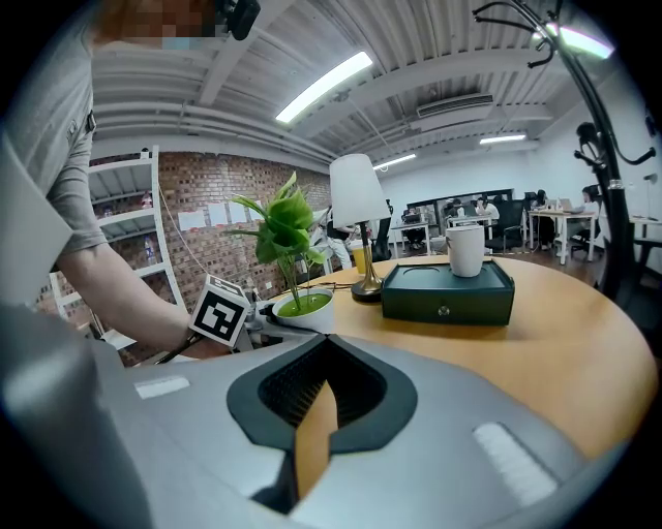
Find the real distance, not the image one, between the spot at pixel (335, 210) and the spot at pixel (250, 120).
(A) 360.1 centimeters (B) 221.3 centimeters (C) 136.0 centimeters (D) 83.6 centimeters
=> (B) 221.3 centimeters
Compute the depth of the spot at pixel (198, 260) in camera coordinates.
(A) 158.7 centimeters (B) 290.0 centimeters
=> (A) 158.7 centimeters
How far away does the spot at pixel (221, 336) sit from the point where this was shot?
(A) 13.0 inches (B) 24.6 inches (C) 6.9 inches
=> (C) 6.9 inches
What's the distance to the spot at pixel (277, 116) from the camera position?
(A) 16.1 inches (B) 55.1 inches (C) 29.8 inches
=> (B) 55.1 inches
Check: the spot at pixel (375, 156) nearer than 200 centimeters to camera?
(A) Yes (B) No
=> (B) No
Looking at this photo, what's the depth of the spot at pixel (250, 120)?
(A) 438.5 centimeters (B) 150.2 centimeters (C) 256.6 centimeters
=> (B) 150.2 centimeters
